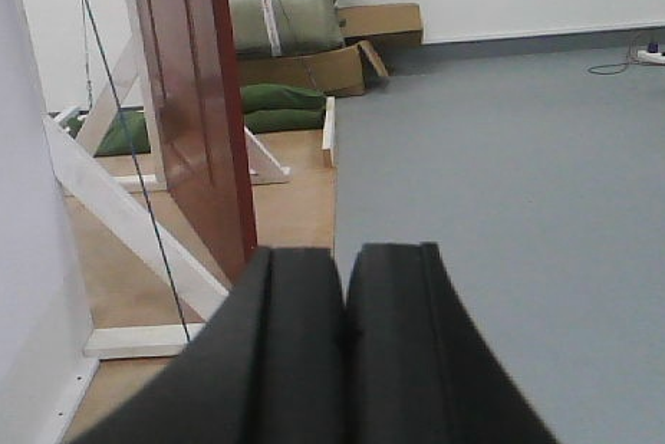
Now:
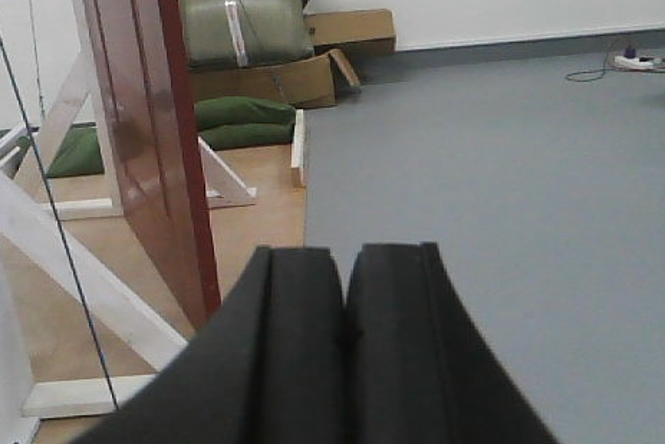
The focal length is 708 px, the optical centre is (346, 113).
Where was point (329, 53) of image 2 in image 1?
[358, 45]
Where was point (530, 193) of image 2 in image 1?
[549, 176]
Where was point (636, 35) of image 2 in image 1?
[659, 30]
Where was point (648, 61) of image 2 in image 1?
out of view
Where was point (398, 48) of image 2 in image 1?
[425, 40]
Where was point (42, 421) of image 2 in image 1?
[101, 361]
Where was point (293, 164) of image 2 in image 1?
[324, 146]
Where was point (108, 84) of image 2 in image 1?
[157, 69]
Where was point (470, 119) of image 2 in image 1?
[493, 109]
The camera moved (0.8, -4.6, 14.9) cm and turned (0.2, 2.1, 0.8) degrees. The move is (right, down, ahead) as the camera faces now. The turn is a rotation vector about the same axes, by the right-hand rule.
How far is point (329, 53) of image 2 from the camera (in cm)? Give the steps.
In image 1: (358, 45)
Lens distortion: small
Without the rotation = (358, 45) rotated by (-0.2, -2.1, -0.8) degrees = (331, 48)
Parallax in y = 48 − 53 = -5 px, too small to triangulate
Depth ≈ 336.9 cm
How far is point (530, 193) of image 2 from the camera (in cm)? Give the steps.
In image 1: (549, 176)
Lens distortion: small
Without the rotation = (549, 176) rotated by (-0.2, -2.1, -0.8) degrees = (522, 175)
Parallax in y = 175 − 193 = -18 px
Pixels from centre = 175 − 113 = 62 px
Depth = (focal length × move down − pixels from centre × move ahead) / parallax = (708 × (-4.6) − 62 × 14.9) / (-18) = (-3256.8 − 923.8) / (-18) = -4180.6 / (-18) = 232.3 cm
